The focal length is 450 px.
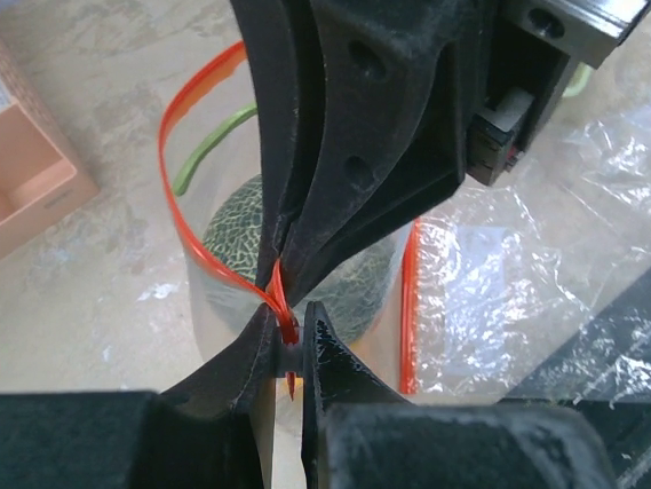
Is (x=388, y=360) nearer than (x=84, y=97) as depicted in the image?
Yes

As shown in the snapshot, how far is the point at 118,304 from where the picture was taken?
415 mm

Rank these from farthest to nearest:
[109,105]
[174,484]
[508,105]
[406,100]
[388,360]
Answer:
1. [109,105]
2. [388,360]
3. [508,105]
4. [406,100]
5. [174,484]

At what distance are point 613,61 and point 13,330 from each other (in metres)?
0.67

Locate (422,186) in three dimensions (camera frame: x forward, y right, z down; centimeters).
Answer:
(13.4, 2.9, -1.8)

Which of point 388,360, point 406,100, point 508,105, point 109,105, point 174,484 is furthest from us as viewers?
point 109,105

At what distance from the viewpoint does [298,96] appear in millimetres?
98

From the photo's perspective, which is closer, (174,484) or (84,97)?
(174,484)

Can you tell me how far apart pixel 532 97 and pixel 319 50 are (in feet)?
0.17

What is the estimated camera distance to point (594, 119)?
45.2 cm

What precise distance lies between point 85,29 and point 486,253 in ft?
1.73

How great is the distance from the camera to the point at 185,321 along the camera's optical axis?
16.03 inches

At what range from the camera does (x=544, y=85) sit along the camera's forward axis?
0.10 m

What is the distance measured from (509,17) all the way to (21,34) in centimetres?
64.4

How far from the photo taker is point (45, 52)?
517 mm

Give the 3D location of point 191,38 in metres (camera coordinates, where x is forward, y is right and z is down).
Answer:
(0.512, -0.157, -0.241)

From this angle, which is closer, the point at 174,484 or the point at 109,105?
the point at 174,484

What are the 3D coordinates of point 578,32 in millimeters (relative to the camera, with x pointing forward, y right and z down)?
(66, 38, -32)

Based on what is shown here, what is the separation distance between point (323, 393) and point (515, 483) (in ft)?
0.16

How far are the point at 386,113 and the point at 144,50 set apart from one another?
525 mm

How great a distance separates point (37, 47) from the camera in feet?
1.71

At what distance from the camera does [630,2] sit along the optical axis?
0.06 meters

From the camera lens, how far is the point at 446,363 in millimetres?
385
